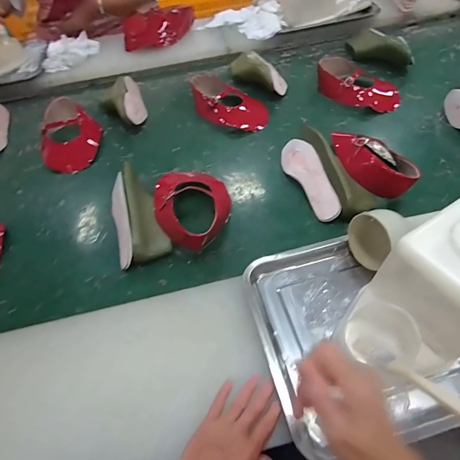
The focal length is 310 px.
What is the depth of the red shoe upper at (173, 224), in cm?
63.6
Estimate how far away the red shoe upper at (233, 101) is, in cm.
85.2
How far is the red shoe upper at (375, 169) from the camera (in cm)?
65.3
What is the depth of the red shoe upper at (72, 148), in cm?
82.3
